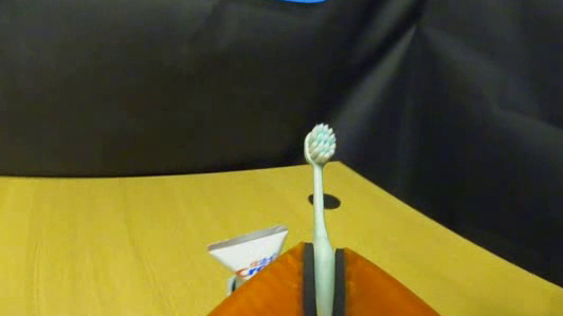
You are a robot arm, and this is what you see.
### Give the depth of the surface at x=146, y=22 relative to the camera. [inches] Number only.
16.3

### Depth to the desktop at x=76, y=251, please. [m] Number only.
0.320

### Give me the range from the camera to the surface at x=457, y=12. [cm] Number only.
68.1

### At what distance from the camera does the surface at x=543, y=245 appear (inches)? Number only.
25.0

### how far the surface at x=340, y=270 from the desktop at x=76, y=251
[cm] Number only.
33.0

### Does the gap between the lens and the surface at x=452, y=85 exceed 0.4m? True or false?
True

